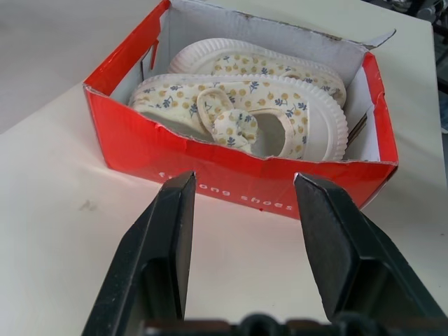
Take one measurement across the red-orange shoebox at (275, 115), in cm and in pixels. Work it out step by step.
Real size ≈ 20.1 cm
Opposite edges: (93, 72), (396, 145)
Size in the image = sqrt((396 - 93)^2 + (145 - 72)^2) = 312 px
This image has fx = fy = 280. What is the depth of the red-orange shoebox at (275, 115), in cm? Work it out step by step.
Depth = focal length * real size / size in the image = 280 * 20.1 / 312 = 18.0 cm
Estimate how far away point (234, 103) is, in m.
0.208
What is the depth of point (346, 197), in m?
0.075
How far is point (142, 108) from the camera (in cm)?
19.3
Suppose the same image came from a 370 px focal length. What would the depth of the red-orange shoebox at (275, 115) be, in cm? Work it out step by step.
Depth = focal length * real size / size in the image = 370 * 20.1 / 312 = 23.8 cm
